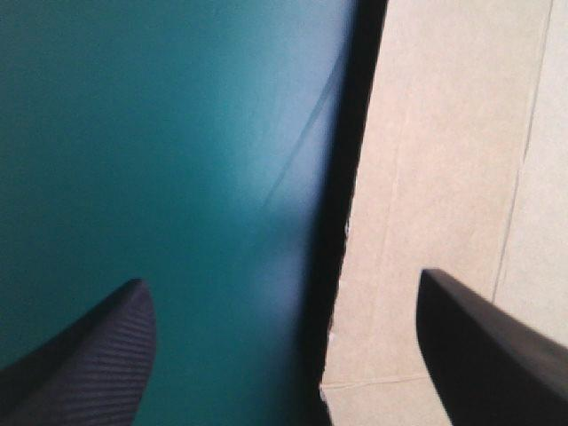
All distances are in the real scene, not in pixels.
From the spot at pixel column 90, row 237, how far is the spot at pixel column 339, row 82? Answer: 13.4 centimeters.
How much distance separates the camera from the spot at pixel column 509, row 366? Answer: 7.6 centimeters.
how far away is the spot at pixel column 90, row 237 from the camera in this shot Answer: 19.5 centimeters.
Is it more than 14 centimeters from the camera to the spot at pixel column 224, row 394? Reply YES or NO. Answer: YES.
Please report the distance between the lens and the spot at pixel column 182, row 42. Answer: 19.9 centimeters.
